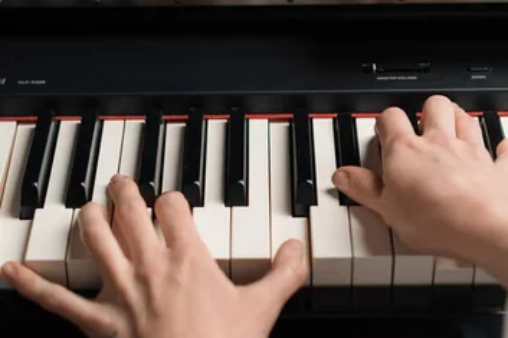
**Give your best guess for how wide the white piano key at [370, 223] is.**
0.019 m

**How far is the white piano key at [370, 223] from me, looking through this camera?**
0.822 m

